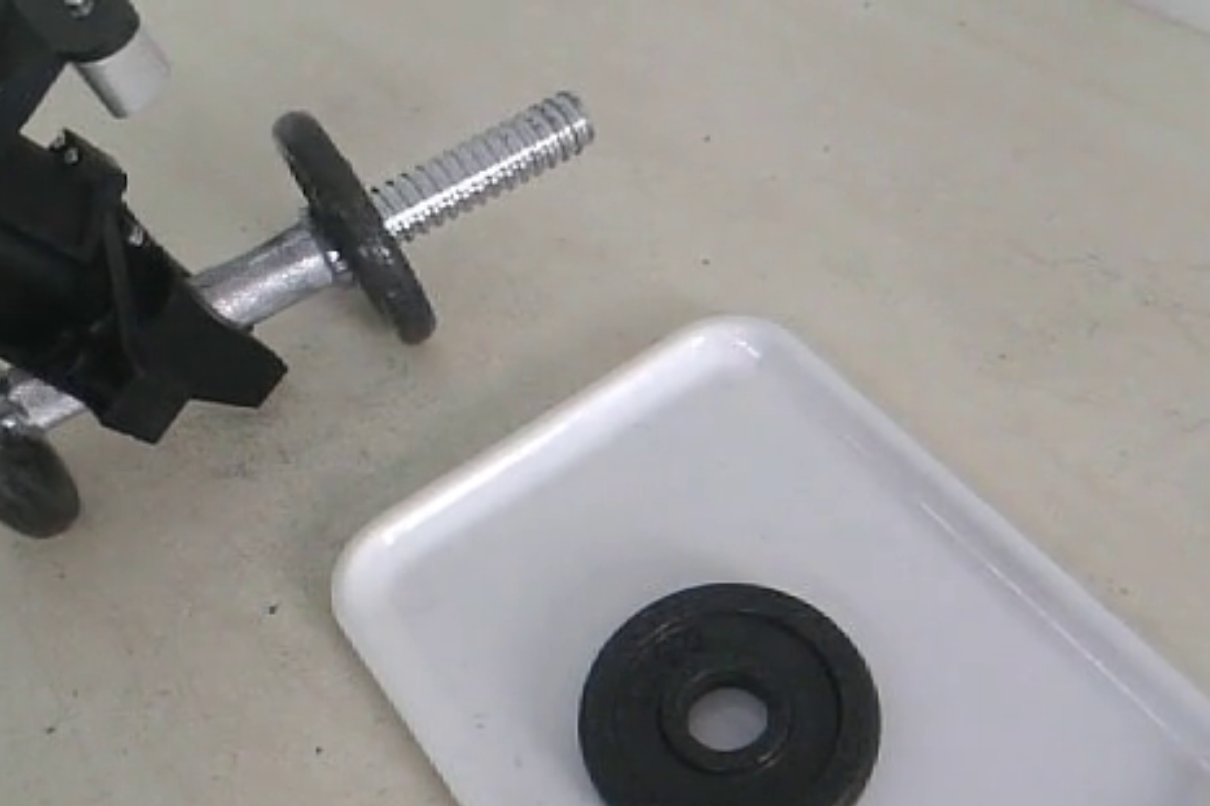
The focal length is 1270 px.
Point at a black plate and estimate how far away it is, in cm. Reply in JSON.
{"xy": [638, 713], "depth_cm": 39.2}
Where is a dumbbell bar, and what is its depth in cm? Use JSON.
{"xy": [472, 159], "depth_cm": 44.8}
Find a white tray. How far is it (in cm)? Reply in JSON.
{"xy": [1019, 776], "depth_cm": 38.2}
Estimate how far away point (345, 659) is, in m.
0.428
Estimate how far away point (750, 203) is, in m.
0.528
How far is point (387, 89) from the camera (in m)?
0.592
